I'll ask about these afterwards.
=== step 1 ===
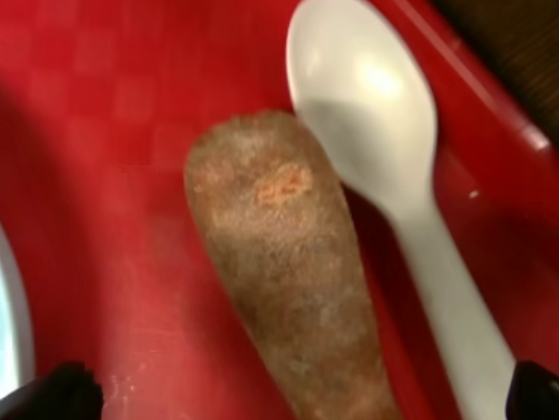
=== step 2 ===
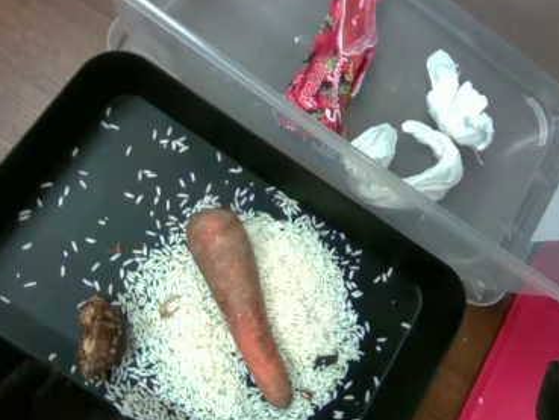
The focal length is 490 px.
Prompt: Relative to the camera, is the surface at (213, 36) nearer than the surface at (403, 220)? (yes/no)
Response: no

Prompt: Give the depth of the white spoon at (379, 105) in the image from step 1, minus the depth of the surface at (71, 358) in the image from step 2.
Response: -0.172 m

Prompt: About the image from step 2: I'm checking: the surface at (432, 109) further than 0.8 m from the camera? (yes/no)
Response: no

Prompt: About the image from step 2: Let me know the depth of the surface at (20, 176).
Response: 0.291 m

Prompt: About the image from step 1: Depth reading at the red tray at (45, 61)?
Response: 0.144 m

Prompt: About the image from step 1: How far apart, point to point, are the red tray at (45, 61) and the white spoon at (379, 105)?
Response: 0.096 m

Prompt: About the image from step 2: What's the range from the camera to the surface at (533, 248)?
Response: 0.312 m

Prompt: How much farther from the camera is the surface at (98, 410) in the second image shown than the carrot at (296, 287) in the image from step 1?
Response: 0.185 m

